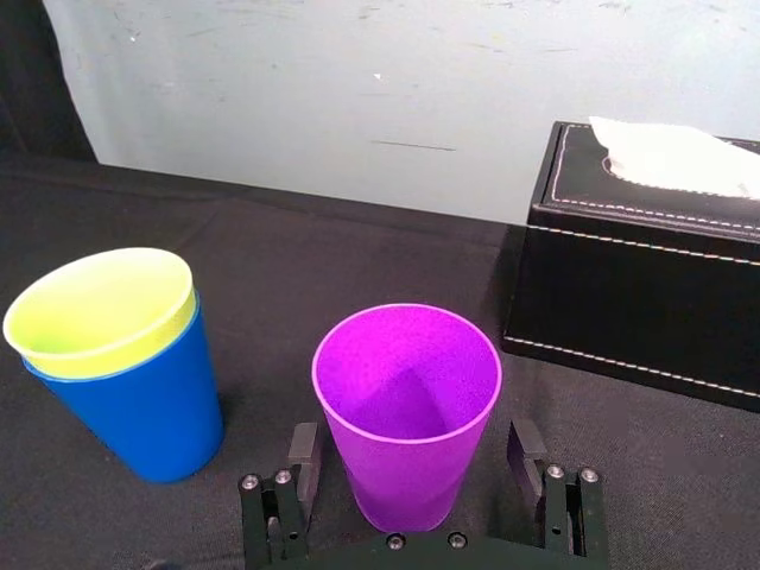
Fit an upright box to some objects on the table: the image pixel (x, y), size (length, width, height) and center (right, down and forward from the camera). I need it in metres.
1. blue plastic cup: [160, 415]; [0.057, 0.018, 0.079]; [-0.089, 0.058, 0.190] m
2. purple plastic cup: [407, 393]; [0.062, 0.061, 0.082]; [0.010, 0.059, 0.182] m

